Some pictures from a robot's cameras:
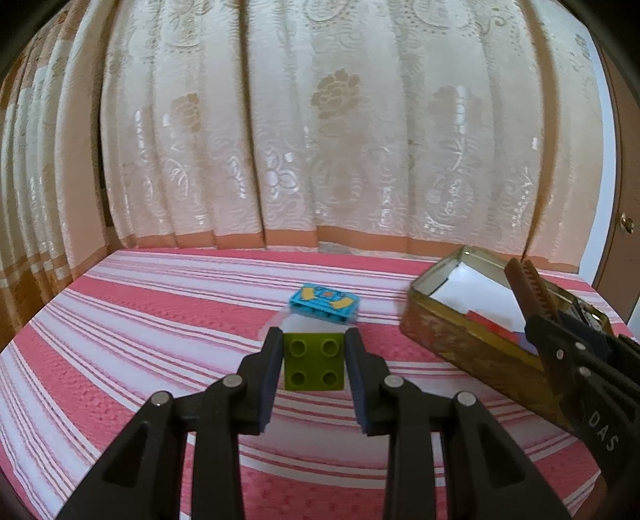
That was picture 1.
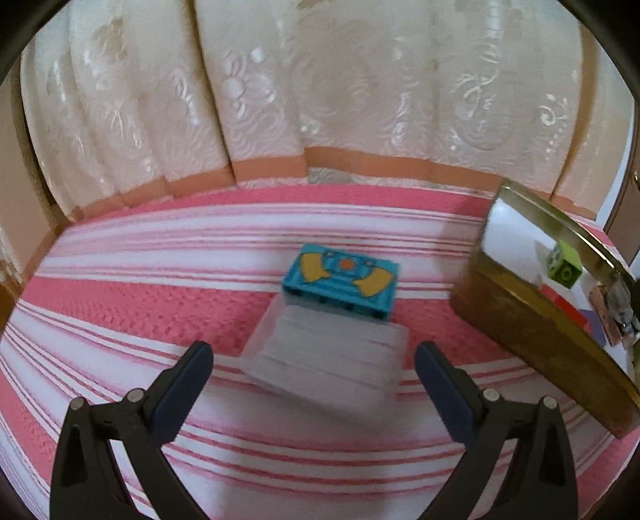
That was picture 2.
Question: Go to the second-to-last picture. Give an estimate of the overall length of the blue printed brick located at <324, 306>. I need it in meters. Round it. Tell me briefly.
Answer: Around 0.07 metres long.

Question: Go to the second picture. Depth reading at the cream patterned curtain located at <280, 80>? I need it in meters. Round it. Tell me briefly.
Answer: 0.19 metres or so.

